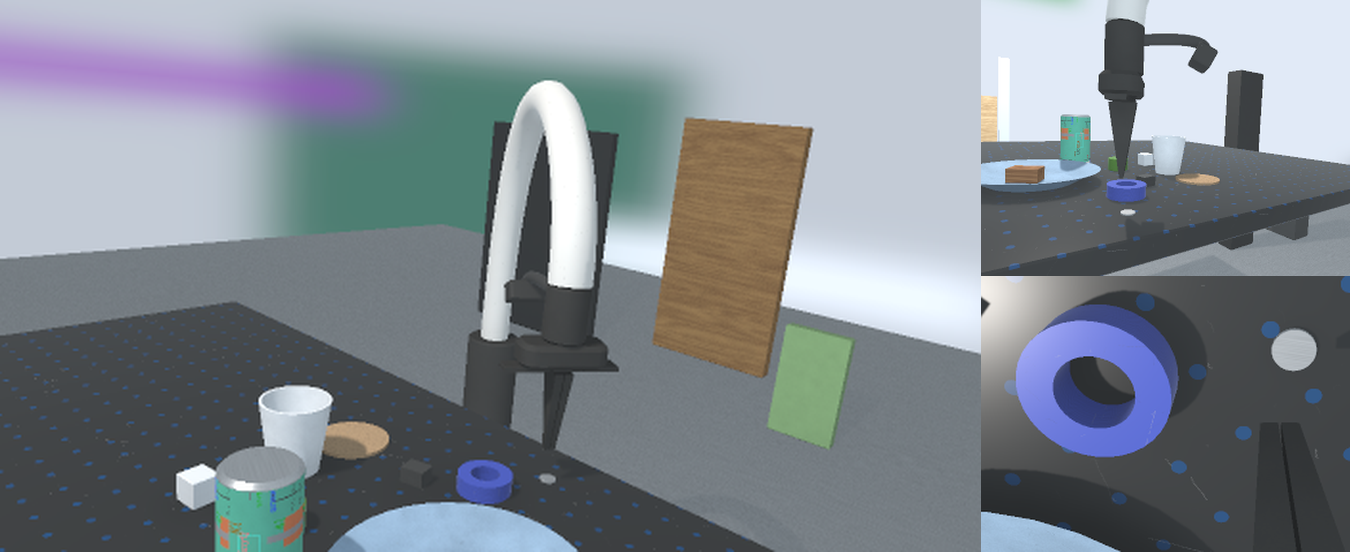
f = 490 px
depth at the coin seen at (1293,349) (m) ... 0.192
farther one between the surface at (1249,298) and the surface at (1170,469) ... surface at (1170,469)
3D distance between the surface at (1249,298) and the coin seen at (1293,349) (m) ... 0.027
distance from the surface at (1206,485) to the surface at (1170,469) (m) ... 0.019
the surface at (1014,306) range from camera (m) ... 0.205
